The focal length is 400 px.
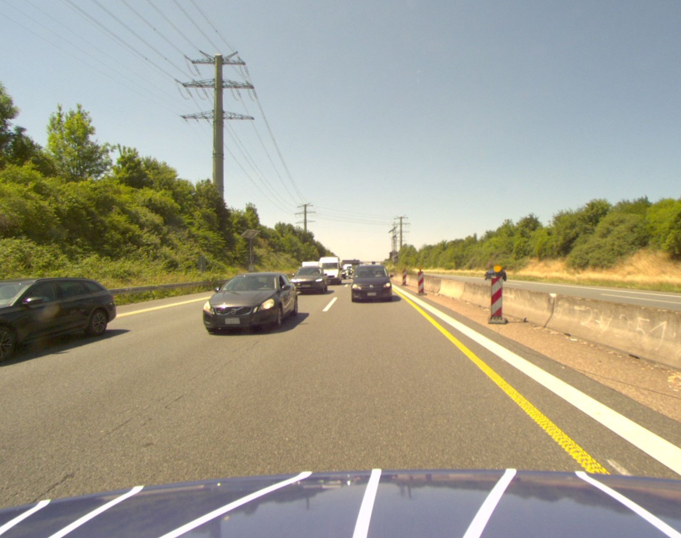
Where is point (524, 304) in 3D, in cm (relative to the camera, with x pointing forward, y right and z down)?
(1016, 493, 94)

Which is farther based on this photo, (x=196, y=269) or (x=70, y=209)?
(x=196, y=269)

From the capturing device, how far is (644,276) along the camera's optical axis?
3288 centimetres

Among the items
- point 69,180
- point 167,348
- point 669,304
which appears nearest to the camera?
point 167,348

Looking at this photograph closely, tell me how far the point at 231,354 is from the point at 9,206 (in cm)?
2193

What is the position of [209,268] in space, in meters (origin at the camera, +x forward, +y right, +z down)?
(39.62, -12.33, 0.00)

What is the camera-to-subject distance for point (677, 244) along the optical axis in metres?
30.7

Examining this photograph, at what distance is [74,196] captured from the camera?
27091mm

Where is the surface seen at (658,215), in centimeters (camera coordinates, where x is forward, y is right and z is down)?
(3279, 2834, -479)

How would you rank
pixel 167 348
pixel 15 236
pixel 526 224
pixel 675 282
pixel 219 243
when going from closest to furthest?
1. pixel 167 348
2. pixel 15 236
3. pixel 675 282
4. pixel 219 243
5. pixel 526 224

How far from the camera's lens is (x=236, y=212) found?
65532 mm

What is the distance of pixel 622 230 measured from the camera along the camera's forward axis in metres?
40.0

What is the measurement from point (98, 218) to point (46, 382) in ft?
85.2

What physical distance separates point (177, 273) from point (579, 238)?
4774 centimetres

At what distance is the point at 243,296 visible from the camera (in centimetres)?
1032

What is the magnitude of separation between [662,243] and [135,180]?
53.4m

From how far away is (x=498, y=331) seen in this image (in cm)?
947

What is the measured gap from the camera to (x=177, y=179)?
5414 cm

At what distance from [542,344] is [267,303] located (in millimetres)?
6266

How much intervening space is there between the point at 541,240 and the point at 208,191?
49.2 metres

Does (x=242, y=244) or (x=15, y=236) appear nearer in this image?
(x=15, y=236)

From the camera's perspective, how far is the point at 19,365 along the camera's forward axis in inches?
315

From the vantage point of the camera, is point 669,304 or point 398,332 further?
point 669,304
